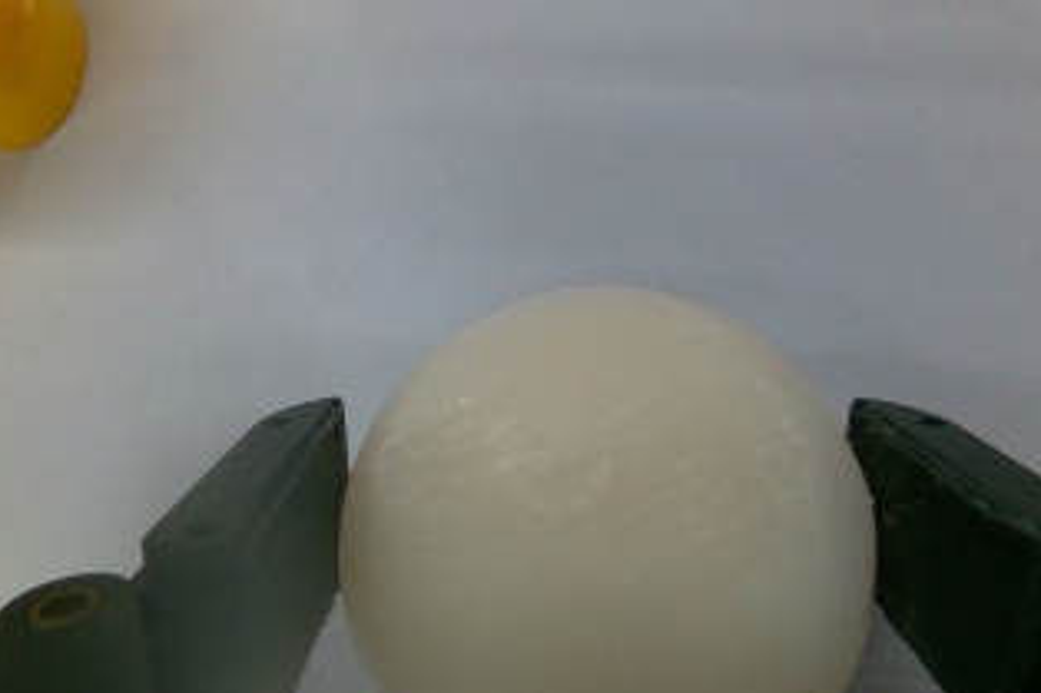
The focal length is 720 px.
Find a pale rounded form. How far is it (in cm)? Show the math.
Position in the image: (605, 545)
Edges: (343, 542), (873, 542)
Apparent size = 873 - 343 = 530 px
Physical size: about 5.5 cm
Distance from the camera = focal length * physical size / apparent size = 720 * 5.5 / 530 = 7.5 cm
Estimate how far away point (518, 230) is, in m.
0.140
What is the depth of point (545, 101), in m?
0.149
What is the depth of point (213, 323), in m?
0.143
